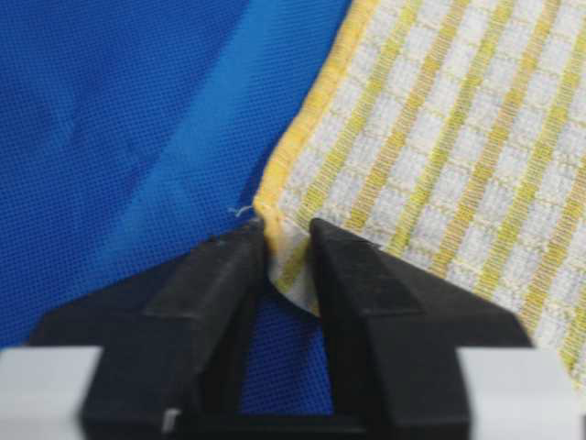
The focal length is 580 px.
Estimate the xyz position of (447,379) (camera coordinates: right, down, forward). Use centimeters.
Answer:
(2.0, 2.0, 7.0)

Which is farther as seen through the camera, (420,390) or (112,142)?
(112,142)

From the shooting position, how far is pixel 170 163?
0.564 ft

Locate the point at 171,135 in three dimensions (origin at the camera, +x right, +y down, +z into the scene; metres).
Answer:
(-0.033, -0.024, 0.174)

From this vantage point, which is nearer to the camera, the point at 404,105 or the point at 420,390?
the point at 420,390

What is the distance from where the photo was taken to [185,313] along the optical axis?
0.274 feet

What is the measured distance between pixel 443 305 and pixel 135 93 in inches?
4.91

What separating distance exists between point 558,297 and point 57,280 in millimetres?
139

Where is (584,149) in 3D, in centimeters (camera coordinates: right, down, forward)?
(8.7, -1.9, 16.7)

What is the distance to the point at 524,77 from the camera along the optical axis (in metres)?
0.17

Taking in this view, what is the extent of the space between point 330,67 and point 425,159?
0.04 m

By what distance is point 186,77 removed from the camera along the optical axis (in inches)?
7.00

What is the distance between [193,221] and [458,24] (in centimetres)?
10.1

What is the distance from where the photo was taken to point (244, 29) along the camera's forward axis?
0.18 m

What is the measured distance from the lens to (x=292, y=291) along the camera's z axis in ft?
0.51

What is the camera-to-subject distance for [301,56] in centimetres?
17.9

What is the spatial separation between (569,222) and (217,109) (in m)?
0.11

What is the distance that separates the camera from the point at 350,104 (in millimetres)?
173

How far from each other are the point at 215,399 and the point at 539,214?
0.373 ft

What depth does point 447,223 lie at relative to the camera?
0.16m

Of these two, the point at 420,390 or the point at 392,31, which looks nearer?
the point at 420,390
